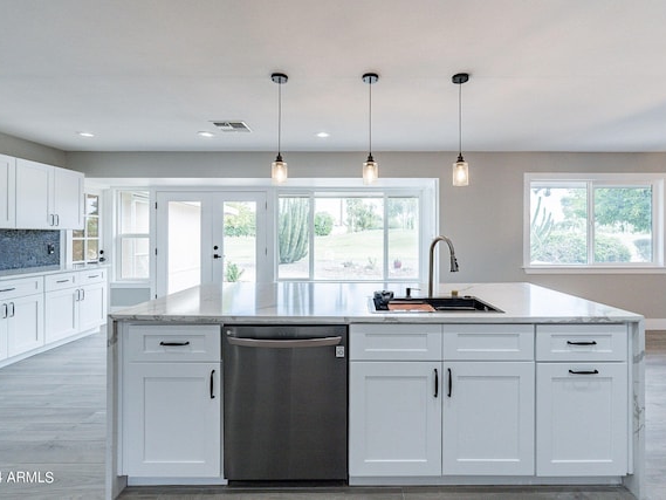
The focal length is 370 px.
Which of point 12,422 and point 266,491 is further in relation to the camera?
point 12,422

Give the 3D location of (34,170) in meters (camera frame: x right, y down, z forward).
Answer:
(-3.29, -0.88, 4.20)

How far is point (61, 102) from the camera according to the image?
3275 mm

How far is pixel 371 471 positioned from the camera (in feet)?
5.98

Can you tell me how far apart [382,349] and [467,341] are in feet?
1.36

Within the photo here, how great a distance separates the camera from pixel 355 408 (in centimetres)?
181

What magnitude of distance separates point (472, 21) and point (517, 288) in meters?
1.76

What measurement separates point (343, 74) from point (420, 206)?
3594mm

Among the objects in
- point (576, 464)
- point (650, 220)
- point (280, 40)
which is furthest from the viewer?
point (650, 220)

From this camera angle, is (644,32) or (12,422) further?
(12,422)

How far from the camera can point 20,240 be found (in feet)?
14.5

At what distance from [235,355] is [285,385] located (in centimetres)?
28

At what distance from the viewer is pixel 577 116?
347 centimetres

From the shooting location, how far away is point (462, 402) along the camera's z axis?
70.4 inches

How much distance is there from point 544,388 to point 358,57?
86.1 inches

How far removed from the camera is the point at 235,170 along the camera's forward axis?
196 inches

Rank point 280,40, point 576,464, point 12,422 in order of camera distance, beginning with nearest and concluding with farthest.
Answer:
point 576,464 → point 280,40 → point 12,422

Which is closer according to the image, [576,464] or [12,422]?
[576,464]

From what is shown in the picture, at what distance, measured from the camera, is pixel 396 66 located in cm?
251

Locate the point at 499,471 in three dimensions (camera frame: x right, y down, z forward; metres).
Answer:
(0.81, 1.08, 1.79)

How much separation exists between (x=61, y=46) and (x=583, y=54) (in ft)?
10.7

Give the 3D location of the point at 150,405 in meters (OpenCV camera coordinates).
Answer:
(-0.89, 0.76, 1.84)

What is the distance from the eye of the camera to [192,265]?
19.4ft
